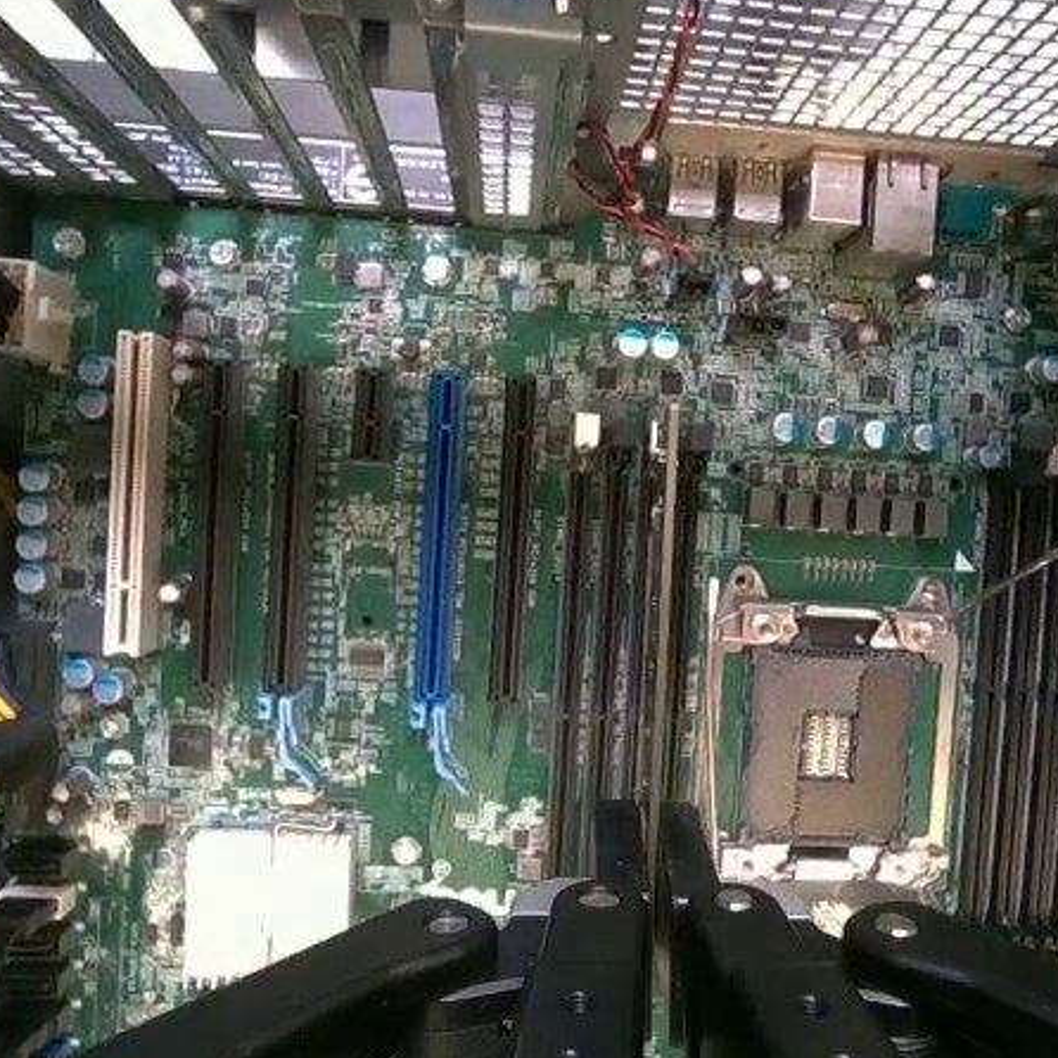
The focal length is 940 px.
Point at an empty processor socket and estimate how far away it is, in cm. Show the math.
Position in the image: (836, 734)
Edge pixels: (822, 845), (838, 654)
Span in pixels = sqrt((838 - 822)^2 + (845 - 654)^2) = 192 px
True span ≈ 5.7 cm
Distance = focal length * true span / span in pixels = 940 * 5.7 / 192 = 27.9 cm
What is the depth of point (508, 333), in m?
0.265
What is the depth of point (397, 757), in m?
0.267
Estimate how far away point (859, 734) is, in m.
0.274
